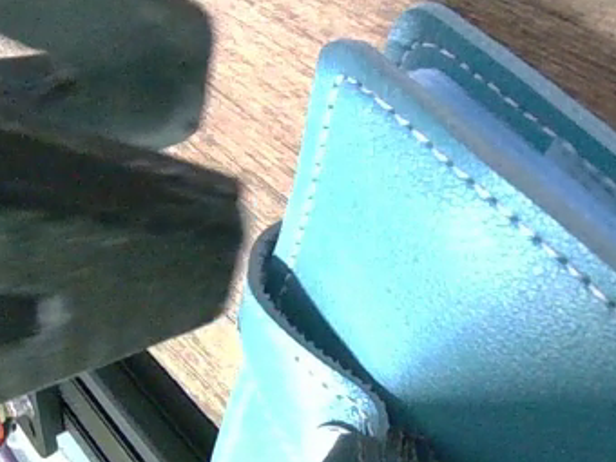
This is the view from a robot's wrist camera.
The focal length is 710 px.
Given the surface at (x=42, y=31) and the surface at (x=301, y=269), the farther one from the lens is the surface at (x=301, y=269).
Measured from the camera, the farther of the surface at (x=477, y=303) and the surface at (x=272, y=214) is the surface at (x=272, y=214).
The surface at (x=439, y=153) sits 7.2 cm from the camera.
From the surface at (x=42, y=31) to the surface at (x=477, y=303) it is 5.2 cm.
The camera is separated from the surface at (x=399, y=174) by 7.8 cm.
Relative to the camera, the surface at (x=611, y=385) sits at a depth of 6.4 cm.
